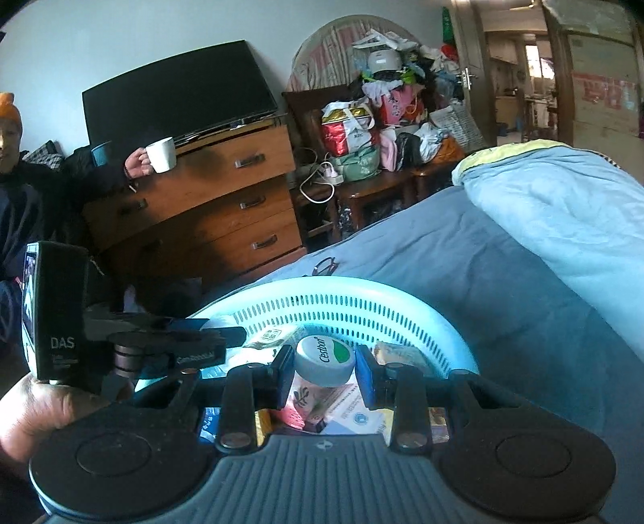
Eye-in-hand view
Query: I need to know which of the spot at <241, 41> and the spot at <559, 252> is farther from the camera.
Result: the spot at <241, 41>
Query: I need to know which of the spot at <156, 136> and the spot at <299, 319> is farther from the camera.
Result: the spot at <156, 136>
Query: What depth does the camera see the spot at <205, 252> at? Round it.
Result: About 113cm from the camera.
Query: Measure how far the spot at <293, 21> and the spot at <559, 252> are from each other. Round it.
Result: Around 166cm, point to point.
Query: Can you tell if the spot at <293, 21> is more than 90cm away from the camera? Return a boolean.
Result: True
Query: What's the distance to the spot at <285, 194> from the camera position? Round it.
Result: Approximately 121cm.
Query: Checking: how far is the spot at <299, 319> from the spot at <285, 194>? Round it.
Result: Somewhere around 90cm.
